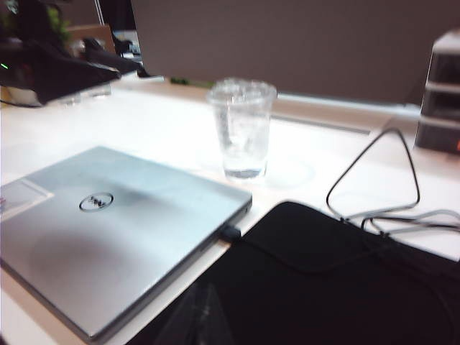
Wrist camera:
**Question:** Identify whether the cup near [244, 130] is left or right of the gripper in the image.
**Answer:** right

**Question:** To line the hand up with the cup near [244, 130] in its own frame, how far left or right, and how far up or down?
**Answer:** right: 0.015 m, down: 0.093 m

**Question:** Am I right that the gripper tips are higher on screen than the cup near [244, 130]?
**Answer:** no

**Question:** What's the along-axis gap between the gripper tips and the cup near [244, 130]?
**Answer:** around 0.325 m

